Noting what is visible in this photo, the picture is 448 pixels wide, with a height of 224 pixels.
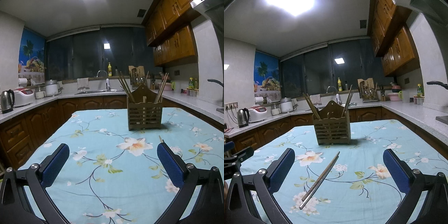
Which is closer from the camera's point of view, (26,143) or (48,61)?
(26,143)

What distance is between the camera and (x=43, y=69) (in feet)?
6.27

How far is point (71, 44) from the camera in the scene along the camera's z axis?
1.90 meters

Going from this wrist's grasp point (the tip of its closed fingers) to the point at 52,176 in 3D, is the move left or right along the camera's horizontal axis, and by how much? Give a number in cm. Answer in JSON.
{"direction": "left", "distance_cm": 4.9}

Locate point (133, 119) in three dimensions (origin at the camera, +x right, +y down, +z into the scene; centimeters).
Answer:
(8.5, 3.2, 42.5)

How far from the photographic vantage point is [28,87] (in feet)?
4.43

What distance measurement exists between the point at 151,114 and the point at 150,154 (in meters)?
0.19

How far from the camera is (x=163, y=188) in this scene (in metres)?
0.15

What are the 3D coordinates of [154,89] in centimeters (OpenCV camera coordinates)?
(75.0, -40.3, 175.5)

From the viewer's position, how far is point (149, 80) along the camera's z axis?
1.81m

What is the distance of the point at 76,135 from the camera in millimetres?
405

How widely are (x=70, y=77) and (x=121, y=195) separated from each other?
90.77 inches

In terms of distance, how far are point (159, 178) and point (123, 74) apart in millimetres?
2019

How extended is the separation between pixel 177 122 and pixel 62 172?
0.54m

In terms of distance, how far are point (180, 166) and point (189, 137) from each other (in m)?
0.36

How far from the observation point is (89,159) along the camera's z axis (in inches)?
10.51

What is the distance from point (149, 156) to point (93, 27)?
8.219ft

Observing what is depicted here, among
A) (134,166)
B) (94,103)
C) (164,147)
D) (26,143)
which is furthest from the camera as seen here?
(94,103)

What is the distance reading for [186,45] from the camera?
787mm

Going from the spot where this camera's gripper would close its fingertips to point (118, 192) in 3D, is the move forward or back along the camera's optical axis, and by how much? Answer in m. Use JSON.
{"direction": "forward", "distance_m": 0.034}

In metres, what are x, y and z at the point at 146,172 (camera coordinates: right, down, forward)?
(0.081, 0.141, 0.210)

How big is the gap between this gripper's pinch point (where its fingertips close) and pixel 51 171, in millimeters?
82

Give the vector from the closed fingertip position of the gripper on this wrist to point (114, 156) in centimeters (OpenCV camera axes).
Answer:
(0.7, 8.8, 14.7)

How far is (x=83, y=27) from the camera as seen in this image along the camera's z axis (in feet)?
5.67

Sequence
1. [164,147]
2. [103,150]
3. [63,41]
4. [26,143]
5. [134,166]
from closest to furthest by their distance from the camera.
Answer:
1. [164,147]
2. [134,166]
3. [103,150]
4. [26,143]
5. [63,41]

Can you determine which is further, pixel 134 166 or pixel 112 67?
pixel 112 67

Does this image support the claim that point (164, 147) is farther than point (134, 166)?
No
